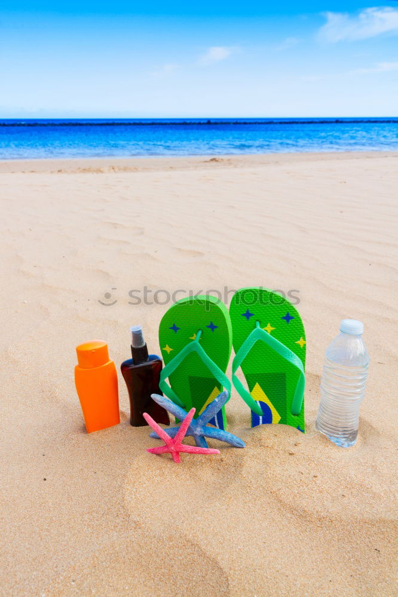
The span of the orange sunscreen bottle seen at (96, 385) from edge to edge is 5.9 cm.
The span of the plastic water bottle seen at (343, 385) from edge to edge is 6.5 cm.
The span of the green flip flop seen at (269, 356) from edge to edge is 10.8 cm.
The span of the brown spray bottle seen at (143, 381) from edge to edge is 4.9 cm.
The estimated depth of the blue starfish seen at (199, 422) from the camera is 66.0 cm.
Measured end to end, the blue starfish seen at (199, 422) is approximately 14.2 cm.
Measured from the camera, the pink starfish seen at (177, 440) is 63.8 cm away.
